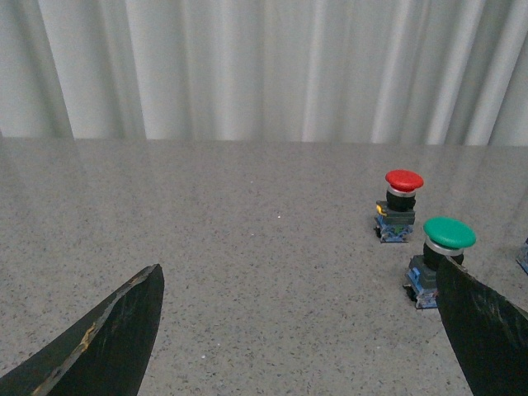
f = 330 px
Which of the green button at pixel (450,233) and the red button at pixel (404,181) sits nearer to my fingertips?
the green button

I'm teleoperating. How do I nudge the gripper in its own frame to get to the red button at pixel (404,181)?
5.4 inches right, 3.2 inches down, 8.9 inches forward

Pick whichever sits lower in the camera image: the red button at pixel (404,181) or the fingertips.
the fingertips

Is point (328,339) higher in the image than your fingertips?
no

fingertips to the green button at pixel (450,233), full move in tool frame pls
5.5 inches right, 3.2 inches down, 5.4 inches forward

